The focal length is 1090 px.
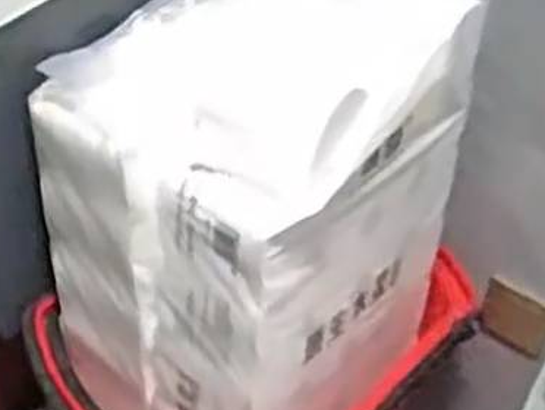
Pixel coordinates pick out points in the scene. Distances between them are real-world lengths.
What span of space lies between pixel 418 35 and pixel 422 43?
0.039 ft

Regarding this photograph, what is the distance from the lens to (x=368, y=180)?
3.436ft

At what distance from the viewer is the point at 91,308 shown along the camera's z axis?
3.816ft

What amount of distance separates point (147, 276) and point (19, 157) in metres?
0.192

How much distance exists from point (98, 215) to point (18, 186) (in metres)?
0.161

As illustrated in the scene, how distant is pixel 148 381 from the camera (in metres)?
1.169

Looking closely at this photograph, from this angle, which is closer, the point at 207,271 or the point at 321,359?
the point at 207,271

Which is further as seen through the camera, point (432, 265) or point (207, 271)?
point (432, 265)

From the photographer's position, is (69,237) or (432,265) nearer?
(69,237)

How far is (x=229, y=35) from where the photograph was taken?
3.528ft

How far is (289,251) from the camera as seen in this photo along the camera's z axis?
0.977m

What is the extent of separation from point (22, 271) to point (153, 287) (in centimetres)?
21.8

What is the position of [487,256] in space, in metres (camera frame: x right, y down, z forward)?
(0.273, 0.066, 1.428)

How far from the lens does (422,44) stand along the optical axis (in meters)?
1.041

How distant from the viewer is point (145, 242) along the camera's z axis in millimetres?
1057

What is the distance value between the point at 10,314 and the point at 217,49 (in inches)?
16.73

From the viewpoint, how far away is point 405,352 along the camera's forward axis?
1.288m

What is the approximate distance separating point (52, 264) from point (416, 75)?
0.439 meters

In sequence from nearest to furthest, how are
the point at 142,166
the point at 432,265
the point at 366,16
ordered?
the point at 142,166 < the point at 366,16 < the point at 432,265

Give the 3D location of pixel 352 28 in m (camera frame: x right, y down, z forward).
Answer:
(0.078, -0.174, 1.078)

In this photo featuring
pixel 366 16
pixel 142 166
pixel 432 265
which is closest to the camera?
pixel 142 166

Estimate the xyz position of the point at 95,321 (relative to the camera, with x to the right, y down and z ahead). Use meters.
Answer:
(-0.192, 0.127, 1.180)

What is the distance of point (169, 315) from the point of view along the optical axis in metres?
1.082
